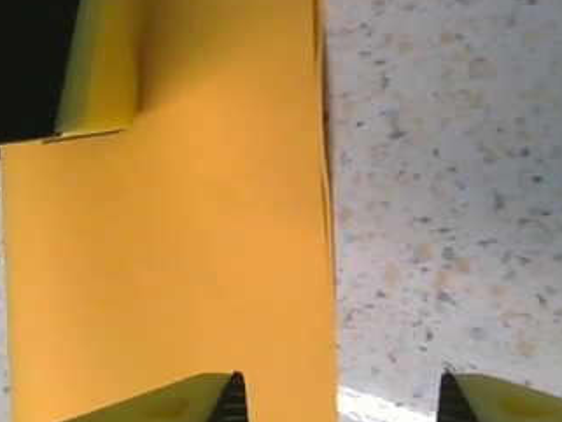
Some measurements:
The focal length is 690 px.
So how far away from us is the spot at pixel <517, 373> in this picture, in cm? A rough figure will do. Digits only. 14
how far apart the spot at pixel <252, 97> and the spot at pixel <375, 347>
(Unit: cm) A rough figure will do. Digits only. 7
Estimate the depth separation of the spot at pixel <375, 347> relative to the spot at pixel <149, 407>. (Unit: cm) A rough figure will do. Digits only. 7
Distance of the spot at pixel <463, 242> relative to the spot at pixel <517, 373>, in cm? A rough figure will do. Digits only. 3
between the spot at pixel <463, 242> and the spot at pixel <310, 380> which is further from camera spot at pixel <310, 380>
